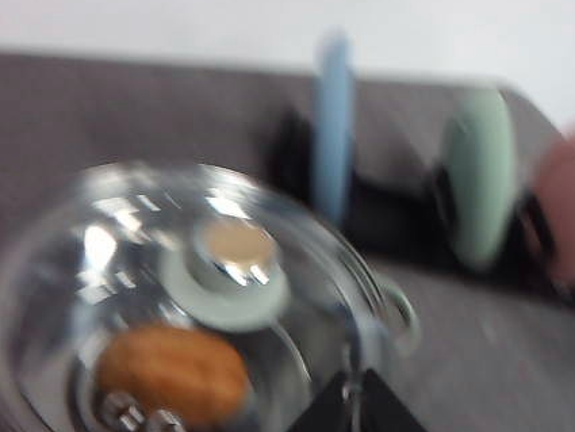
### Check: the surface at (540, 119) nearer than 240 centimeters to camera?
yes

